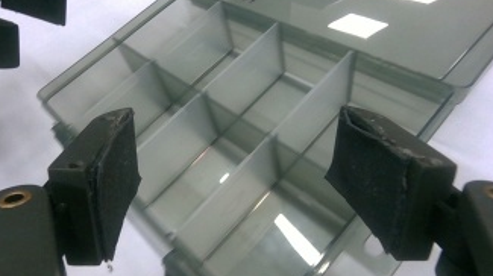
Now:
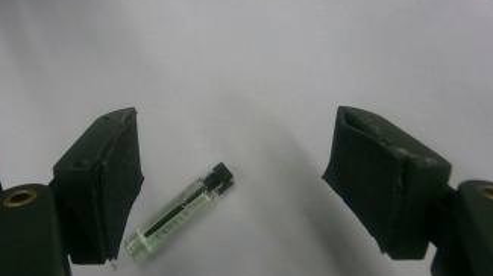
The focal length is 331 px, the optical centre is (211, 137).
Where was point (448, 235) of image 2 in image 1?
on the gripper
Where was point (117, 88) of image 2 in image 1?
out of view
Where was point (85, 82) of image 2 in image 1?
out of view
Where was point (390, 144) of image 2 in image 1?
on the gripper
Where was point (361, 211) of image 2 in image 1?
on the gripper
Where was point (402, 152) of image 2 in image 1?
on the gripper
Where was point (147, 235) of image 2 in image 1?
out of view
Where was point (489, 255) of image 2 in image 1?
on the gripper
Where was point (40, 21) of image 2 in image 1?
out of view
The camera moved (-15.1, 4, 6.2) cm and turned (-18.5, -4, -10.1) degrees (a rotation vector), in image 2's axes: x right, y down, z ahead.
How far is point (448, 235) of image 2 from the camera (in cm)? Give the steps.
Same point in image 1: it moves with the camera, so can't triangulate
Estimated depth ≈ 6.7 cm
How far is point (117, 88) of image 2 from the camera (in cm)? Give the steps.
Same point in image 1: out of view, so can't triangulate
Estimated depth ≈ 16.7 cm
